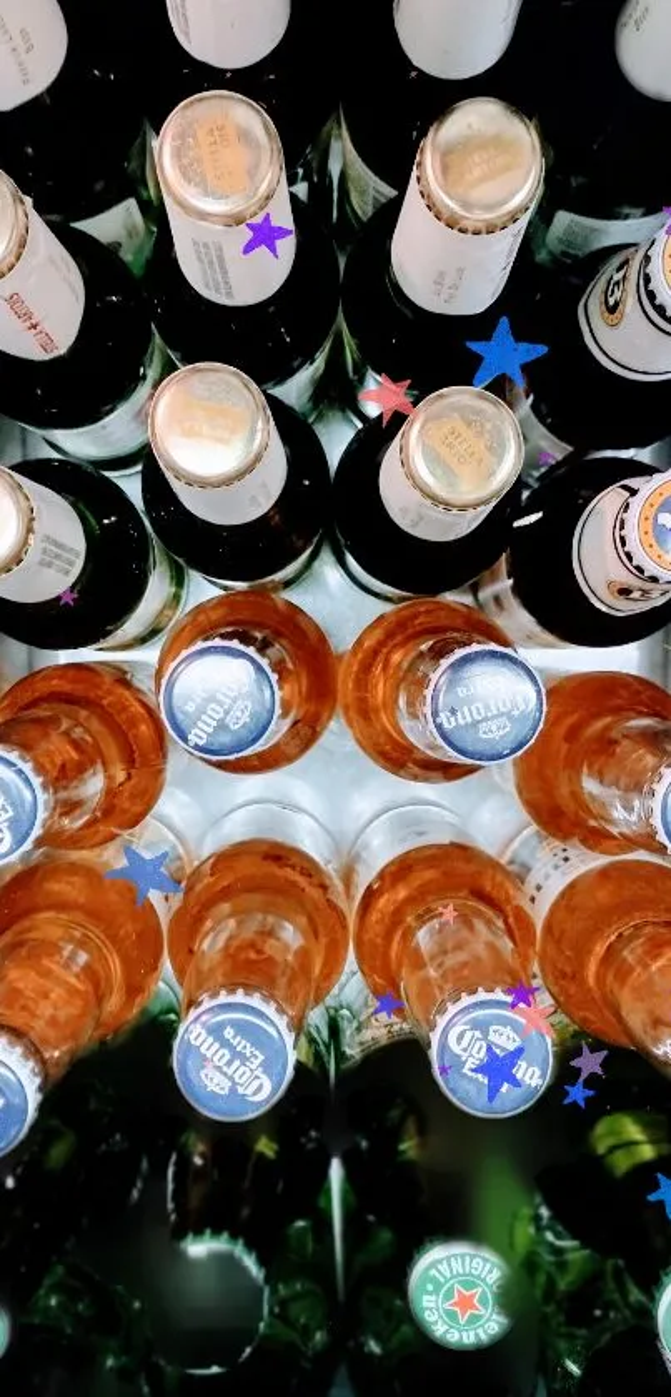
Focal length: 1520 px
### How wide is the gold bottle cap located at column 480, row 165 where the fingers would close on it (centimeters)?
3.0

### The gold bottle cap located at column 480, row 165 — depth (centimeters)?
33.2

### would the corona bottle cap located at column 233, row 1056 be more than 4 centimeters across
nope

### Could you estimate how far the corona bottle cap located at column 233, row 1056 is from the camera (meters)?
0.359

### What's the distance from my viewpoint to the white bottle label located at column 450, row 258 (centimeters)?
34.3

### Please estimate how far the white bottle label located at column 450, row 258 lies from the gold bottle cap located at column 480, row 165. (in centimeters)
2.1

